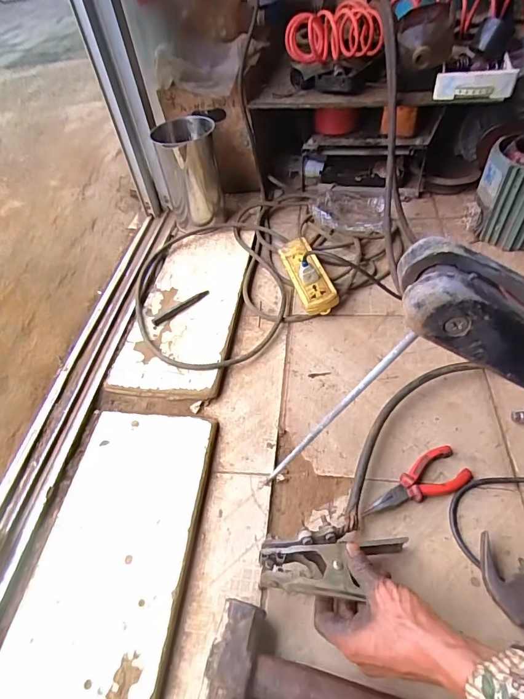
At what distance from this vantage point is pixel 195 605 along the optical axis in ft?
1.46

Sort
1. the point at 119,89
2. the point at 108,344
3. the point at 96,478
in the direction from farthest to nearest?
1. the point at 119,89
2. the point at 108,344
3. the point at 96,478

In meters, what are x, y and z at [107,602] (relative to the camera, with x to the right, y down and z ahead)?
(-0.173, 0.282, 0.447)

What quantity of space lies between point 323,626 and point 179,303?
555 millimetres

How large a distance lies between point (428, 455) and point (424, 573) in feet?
0.44

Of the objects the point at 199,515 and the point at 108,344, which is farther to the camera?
the point at 108,344

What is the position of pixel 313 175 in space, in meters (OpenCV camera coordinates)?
(0.133, -0.446, 1.024)

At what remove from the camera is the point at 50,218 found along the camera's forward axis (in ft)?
2.99

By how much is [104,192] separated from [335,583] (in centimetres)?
98.9

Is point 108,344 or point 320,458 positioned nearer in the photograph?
point 320,458

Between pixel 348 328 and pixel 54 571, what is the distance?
531 millimetres

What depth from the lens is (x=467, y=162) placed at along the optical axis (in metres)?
0.91

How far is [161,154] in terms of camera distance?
0.78m

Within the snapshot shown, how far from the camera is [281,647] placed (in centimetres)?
40.9

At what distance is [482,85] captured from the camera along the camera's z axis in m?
0.69

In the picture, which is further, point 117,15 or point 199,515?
point 117,15

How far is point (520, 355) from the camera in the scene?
164 millimetres

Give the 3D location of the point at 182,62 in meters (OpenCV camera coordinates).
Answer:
(-0.172, -0.619, 0.864)

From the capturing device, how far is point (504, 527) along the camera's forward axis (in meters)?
0.46

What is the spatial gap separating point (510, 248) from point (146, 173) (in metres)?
0.76

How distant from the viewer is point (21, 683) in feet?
1.33

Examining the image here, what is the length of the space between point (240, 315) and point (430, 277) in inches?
23.05

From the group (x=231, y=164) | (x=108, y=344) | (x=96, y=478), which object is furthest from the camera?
(x=231, y=164)
